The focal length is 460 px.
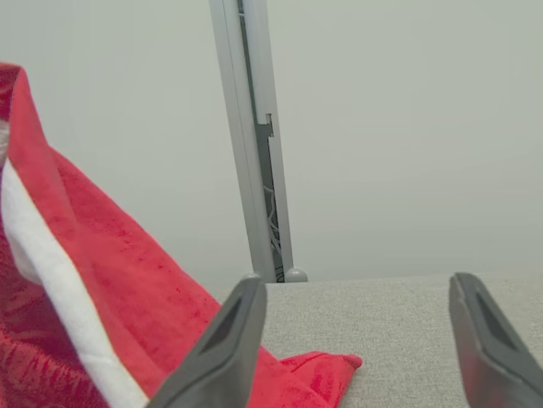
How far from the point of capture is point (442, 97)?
2.147ft

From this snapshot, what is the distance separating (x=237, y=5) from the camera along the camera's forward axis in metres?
0.672

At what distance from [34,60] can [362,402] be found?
669 millimetres

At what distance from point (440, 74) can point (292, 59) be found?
0.214 metres

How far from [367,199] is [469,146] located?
0.178m

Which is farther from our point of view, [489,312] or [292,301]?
[292,301]

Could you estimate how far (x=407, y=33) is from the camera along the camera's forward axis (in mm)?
638

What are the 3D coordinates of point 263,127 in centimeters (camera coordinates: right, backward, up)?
(-1.0, -71.2, 11.4)

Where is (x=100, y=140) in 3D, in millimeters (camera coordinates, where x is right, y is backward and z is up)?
(-249, -741, 92)

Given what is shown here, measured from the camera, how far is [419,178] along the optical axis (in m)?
0.693

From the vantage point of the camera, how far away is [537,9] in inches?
23.65

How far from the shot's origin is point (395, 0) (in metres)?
0.629

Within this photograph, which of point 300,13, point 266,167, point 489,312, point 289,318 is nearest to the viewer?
point 489,312

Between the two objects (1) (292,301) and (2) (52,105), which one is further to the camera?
(2) (52,105)

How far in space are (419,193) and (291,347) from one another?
435mm

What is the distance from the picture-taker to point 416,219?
713 mm

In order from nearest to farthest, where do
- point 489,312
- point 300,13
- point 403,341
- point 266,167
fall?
point 489,312
point 403,341
point 300,13
point 266,167

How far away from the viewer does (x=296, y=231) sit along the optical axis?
75.1 cm

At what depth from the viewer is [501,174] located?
0.671m

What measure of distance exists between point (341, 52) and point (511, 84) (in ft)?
0.830

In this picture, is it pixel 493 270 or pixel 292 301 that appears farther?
pixel 493 270

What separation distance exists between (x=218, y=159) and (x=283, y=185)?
0.104 meters

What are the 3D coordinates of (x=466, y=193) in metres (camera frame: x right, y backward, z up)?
(0.309, -0.687, 0.019)
